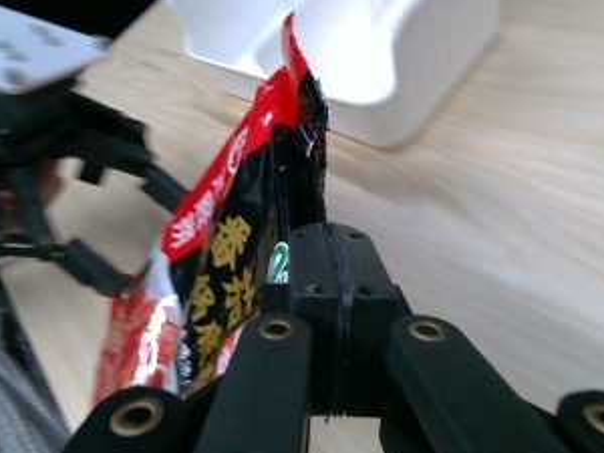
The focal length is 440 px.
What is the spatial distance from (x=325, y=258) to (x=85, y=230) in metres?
0.352

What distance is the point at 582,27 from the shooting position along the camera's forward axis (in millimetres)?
284

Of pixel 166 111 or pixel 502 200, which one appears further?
pixel 166 111

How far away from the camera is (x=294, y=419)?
2.09 inches

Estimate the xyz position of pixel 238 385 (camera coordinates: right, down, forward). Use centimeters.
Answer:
(-0.9, 2.1, 5.9)

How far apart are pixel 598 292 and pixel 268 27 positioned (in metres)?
0.354

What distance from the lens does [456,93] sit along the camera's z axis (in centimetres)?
29.6

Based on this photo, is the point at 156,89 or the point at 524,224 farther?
the point at 156,89

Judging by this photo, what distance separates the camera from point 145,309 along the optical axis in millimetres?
215

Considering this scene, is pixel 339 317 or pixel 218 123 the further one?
pixel 218 123

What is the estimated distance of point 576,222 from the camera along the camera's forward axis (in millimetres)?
221

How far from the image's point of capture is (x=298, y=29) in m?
0.318

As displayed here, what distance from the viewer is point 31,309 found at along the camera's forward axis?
0.353m

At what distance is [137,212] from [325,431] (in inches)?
9.51

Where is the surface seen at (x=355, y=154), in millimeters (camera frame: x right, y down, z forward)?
(36, -50, 302)

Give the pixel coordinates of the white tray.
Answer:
[379,53]

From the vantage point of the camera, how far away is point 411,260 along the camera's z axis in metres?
0.244

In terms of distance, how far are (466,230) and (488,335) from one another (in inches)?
2.31
